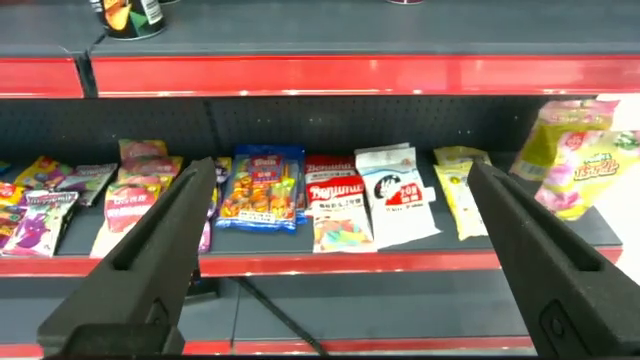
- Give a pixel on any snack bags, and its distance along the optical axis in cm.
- (330,201), 66.9 centimeters
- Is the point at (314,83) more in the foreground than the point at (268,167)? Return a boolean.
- true
